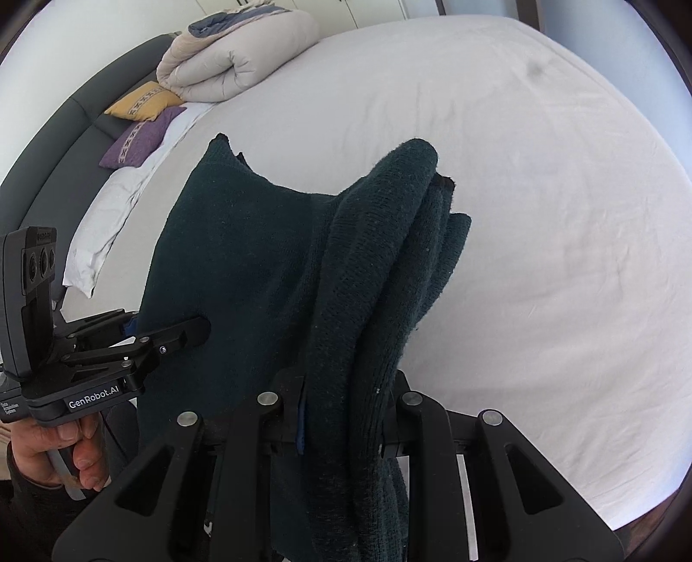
With the surface at (386, 142) set to zero depth, the rolled duvet at (234, 65) sits at 32.7 cm.
The surface at (300, 121) is at a depth of 55.4 cm.
The surface at (393, 76) and the rolled duvet at (234, 65) sit about 68.6 cm from each other.
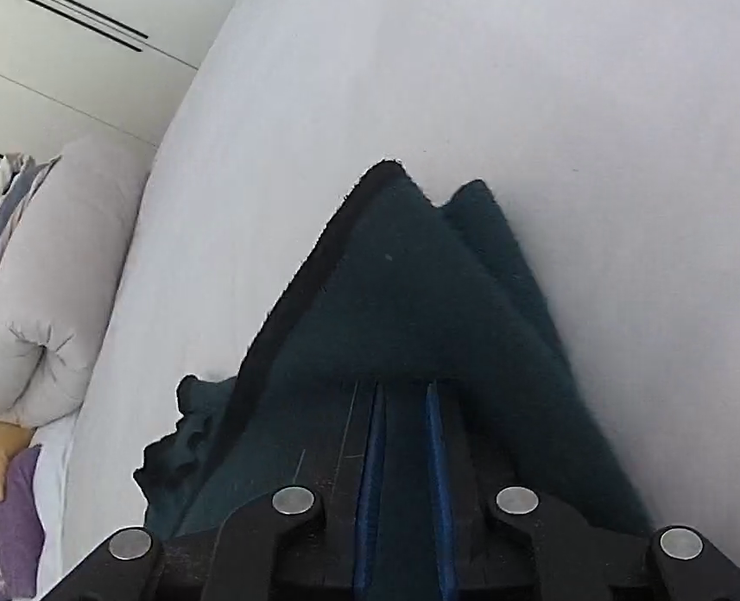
With the surface at (682, 363) set to zero depth, the surface at (110, 281) sits at 106.0 cm.
The surface at (738, 120) is at a depth of 8.9 cm.
The surface at (682, 363) and the surface at (684, 198) sit about 3.6 cm from each other.
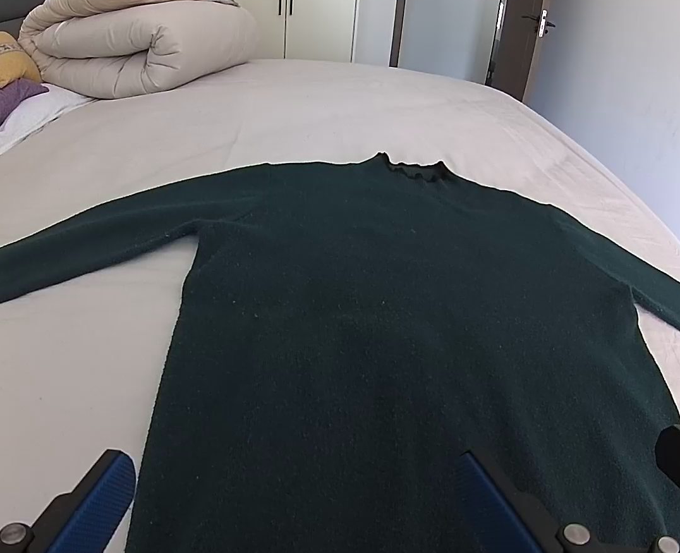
With the surface at (459, 415) set to zero depth, the surface at (100, 274) sits at 6.3 cm.
The dark green long-sleeved sweater at (388, 356) is at a depth of 26.6 cm.
The rolled beige duvet at (141, 46) and the dark green long-sleeved sweater at (388, 356) sit about 105.8 cm from each other.
